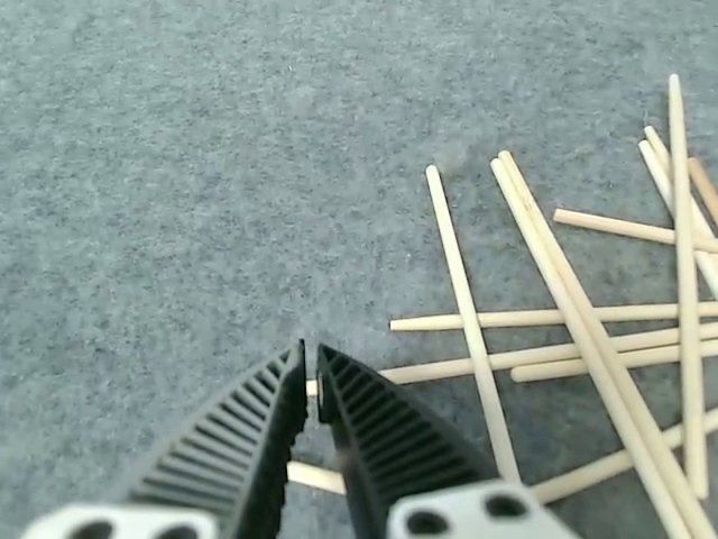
**Checking: how far is the point at column 228, row 155 from my camera right now in centimetres? Return JSON.**
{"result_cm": 23.1}

**Length of the straight line joining the point at column 550, row 484 and the point at column 522, row 366 in centimetres? Return JSON.**
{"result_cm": 3.8}

**how far is it the point at column 430, row 72 to the point at column 641, row 265
Report lengths in centimetres. Return JSON.**
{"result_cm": 13.4}

